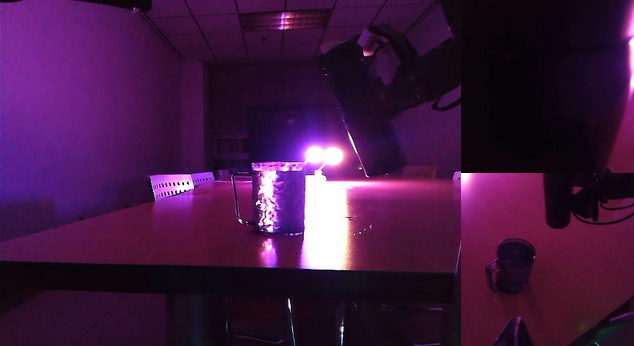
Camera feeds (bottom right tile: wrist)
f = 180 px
To bring the fingertips to the flask near (559, 192), the gripper must move 2 inches right, 0 inches up and 13 inches forward.
From the fingertips, the distance to the cup near (513, 265) comes to 10 inches.
